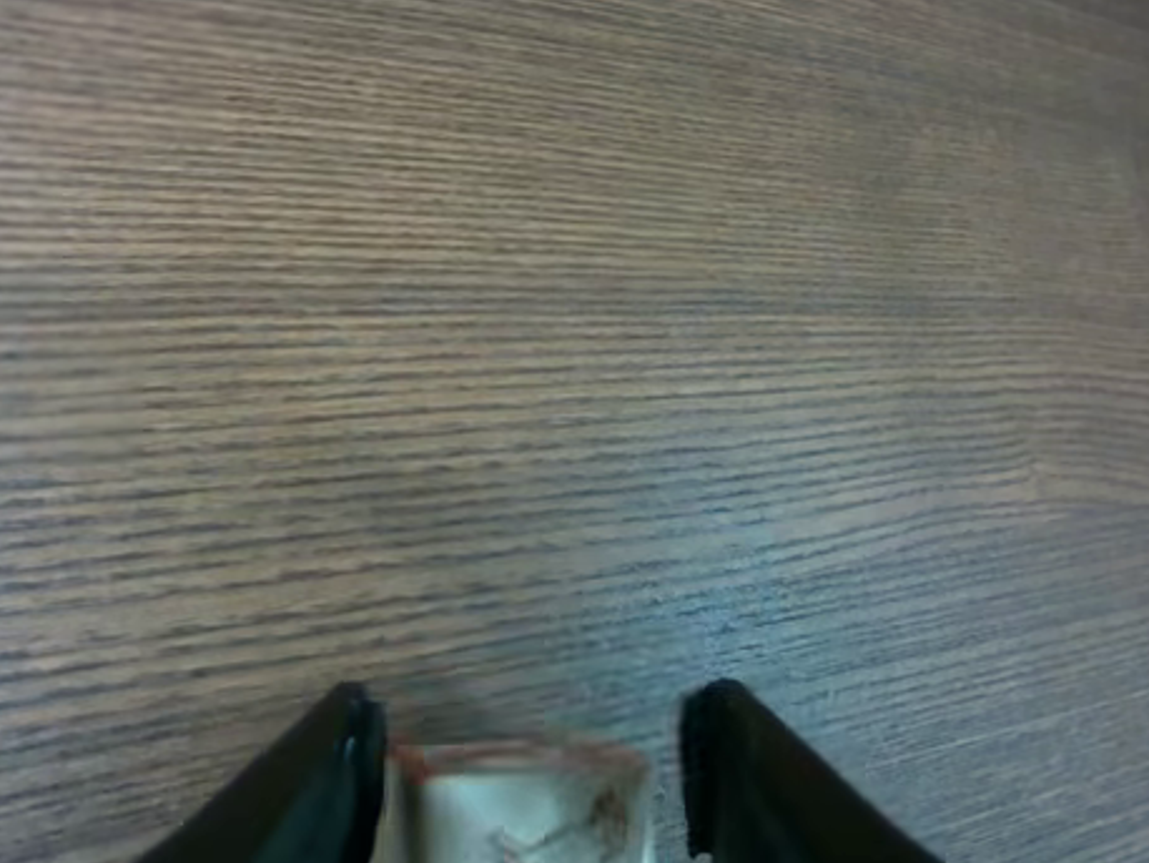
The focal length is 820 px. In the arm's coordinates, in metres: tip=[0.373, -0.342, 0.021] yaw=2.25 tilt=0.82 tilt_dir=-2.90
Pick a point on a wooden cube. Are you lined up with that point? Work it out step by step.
Wooden cube: at (505, 811)
Going straight down, the gripper lands at: (538, 723)
Offset right in the picture ≈ -0.008 m
Offset up in the picture ≈ -0.008 m
Picture right, in the arm's axes = (cos(yaw), sin(yaw)) = (cos(2.25), sin(2.25)) = (-0.628, 0.778)
Picture up, in the arm's axes = (-sin(yaw), cos(yaw)) = (-0.778, -0.628)
Move = offset right × picture right + offset up × picture up = -0.008 × (-0.628, 0.778) + (-0.008) × (-0.778, -0.628) = (0.011, -0.001) m
Target = tip + move = (0.373, -0.342) + (0.011, -0.001) = (0.384, -0.343) m
Length of the move = √(0.011² + (-0.001)²) = 0.011 m
Lined up (within 0.02 m)? 0.011 < 0.02, so yes
